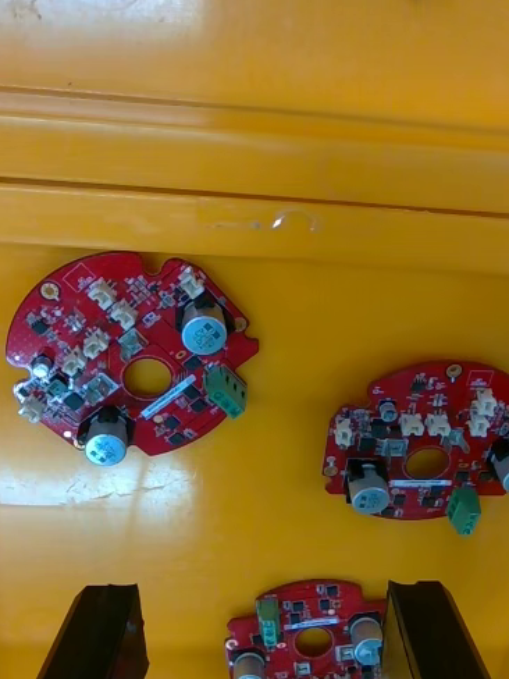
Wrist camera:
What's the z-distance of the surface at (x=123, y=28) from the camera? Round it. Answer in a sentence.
The camera sees the surface at (x=123, y=28) at a depth of 18 cm.
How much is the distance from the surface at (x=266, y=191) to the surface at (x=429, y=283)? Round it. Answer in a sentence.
The actual distance between the surface at (x=266, y=191) and the surface at (x=429, y=283) is close to 10 cm.
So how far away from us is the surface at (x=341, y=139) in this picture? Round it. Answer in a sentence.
The camera sees the surface at (x=341, y=139) at a depth of 13 cm.
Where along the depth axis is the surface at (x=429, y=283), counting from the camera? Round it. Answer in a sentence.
The camera sees the surface at (x=429, y=283) at a depth of 21 cm.
